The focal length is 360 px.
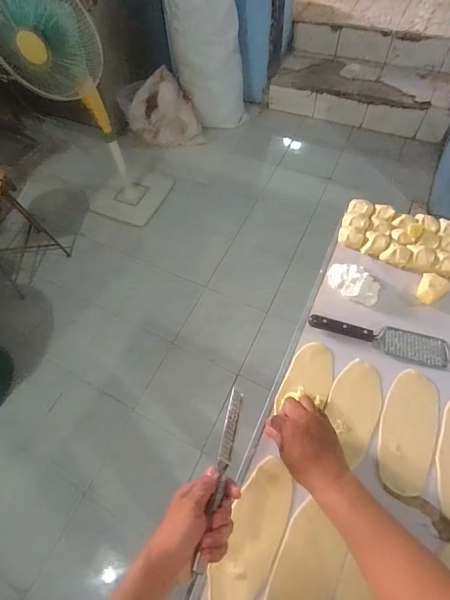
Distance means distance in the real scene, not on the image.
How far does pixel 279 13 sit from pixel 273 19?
0.053 metres

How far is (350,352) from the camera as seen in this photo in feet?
2.202

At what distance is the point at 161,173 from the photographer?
6.627 ft

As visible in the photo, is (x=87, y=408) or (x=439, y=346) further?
(x=87, y=408)

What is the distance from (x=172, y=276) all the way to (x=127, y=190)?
2.197ft

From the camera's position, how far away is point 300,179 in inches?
76.44

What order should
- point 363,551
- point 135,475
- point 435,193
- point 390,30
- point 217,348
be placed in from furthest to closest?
1. point 390,30
2. point 435,193
3. point 217,348
4. point 135,475
5. point 363,551

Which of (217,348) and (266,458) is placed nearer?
(266,458)

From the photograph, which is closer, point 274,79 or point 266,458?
point 266,458

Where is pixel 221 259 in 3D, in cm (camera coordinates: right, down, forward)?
(-2.1, -21.6, 177.8)

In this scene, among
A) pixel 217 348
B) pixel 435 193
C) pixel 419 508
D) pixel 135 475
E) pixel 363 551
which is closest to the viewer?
pixel 363 551

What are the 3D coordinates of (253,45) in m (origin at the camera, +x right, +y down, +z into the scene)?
(0.172, -1.559, 2.010)

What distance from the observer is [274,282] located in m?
1.688

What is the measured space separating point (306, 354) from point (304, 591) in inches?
12.54

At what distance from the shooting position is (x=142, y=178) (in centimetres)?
203.1

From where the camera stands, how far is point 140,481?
4.538 feet

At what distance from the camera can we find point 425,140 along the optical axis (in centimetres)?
204.9

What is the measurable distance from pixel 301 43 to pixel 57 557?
2.844 m

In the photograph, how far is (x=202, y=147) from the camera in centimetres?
205.4

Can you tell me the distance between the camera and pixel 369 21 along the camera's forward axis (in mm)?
2092

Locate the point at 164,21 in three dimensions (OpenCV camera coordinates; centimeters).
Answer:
(-39.4, -182.5, 209.2)

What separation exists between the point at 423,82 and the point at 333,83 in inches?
22.41

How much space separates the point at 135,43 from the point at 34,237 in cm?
131.4
